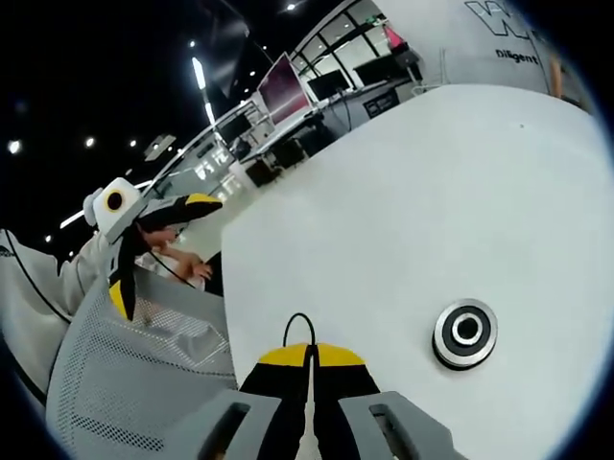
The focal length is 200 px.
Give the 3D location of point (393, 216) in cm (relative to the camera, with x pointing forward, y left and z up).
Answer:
(20.8, -9.2, 3.0)

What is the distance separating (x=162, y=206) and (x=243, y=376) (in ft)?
0.72

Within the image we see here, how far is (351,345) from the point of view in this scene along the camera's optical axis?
0.14 m

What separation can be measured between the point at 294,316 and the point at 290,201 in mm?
256

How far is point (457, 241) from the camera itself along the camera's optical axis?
0.465 feet

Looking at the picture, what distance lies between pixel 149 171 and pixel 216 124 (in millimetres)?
1939

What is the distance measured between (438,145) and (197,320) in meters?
0.46

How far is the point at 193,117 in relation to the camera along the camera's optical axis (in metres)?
3.13

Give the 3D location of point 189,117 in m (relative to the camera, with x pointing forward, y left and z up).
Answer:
(3.030, 2.467, 2.602)

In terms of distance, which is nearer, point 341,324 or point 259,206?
point 341,324

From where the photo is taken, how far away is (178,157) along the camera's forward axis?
3678 millimetres

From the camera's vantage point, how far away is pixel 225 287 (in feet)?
0.97

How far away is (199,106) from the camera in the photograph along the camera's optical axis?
294.0cm

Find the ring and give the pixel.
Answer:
(296,327)

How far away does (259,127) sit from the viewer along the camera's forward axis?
11.391 ft

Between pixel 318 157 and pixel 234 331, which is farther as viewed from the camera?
pixel 318 157

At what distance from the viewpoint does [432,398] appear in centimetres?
7.8
